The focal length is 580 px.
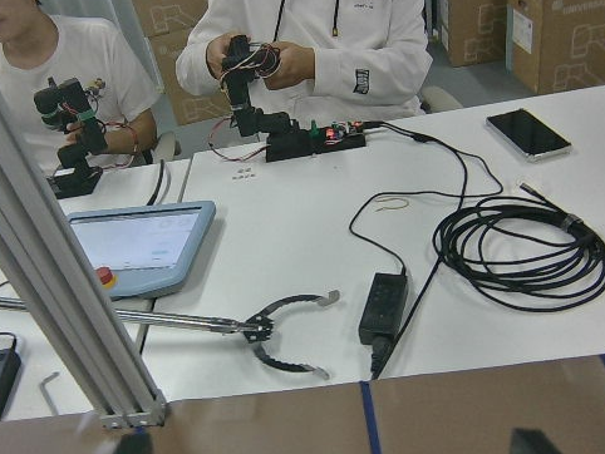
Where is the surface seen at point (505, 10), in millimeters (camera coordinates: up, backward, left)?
(1015, -2745, -949)

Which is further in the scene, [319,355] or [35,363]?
[35,363]

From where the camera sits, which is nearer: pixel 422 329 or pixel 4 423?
pixel 4 423

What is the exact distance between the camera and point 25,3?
4.184 ft

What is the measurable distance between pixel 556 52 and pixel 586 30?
13.5 centimetres

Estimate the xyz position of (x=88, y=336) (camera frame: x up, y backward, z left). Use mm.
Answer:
(-100, -521, 194)

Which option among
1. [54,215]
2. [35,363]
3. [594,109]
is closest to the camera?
[54,215]

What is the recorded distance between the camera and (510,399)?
0.559 meters

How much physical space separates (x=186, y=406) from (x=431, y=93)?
3.563ft

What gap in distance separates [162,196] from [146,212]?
99mm

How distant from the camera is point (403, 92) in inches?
55.14

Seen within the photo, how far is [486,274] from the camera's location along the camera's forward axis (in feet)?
2.569

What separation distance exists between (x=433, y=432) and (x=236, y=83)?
788 mm

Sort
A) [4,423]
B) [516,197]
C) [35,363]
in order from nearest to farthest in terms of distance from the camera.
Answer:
[4,423]
[35,363]
[516,197]

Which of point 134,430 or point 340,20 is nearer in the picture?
point 134,430

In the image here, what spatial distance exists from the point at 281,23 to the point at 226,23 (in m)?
0.146

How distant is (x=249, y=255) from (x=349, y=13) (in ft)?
2.409

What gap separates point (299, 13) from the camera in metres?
1.367

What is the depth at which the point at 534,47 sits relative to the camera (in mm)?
2480

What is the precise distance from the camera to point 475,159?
1.011 m

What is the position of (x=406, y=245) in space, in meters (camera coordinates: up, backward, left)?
(-0.027, -0.871, -0.155)

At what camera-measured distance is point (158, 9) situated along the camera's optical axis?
264.0 cm

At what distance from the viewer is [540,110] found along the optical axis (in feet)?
3.583
